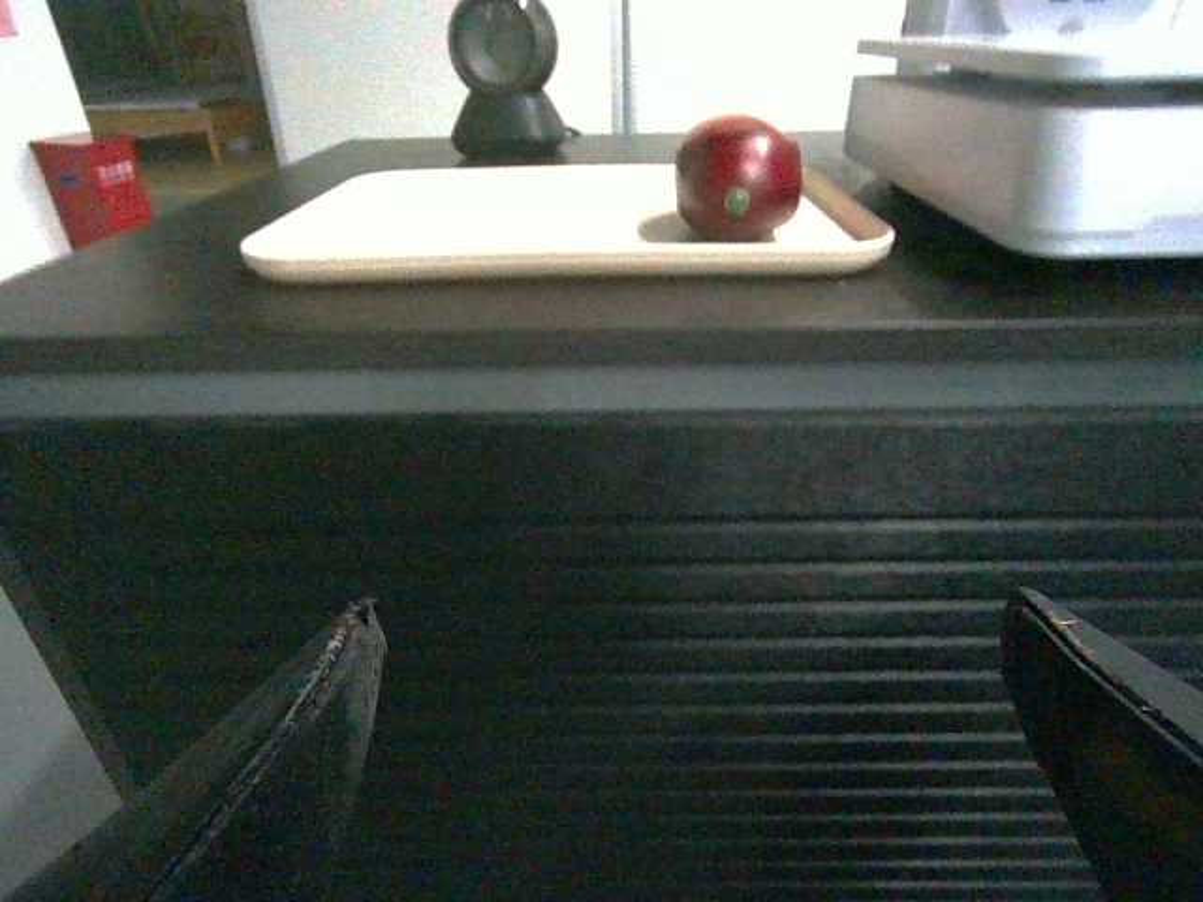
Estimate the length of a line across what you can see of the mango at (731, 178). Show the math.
Actual size: about 6.1 cm
Edges: (675, 178), (803, 178)
Apparent size = 803 - 675 = 128 px
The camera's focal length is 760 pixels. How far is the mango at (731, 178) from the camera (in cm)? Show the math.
Depth = focal length * actual size / apparent size = 760 * 6.1 / 128 = 36.2 cm
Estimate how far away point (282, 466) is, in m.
0.31
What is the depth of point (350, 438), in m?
0.30
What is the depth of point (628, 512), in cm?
31.6
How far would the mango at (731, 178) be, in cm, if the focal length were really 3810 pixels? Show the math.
Depth = focal length * actual size / apparent size = 3810 * 6.1 / 128 = 181.6 cm
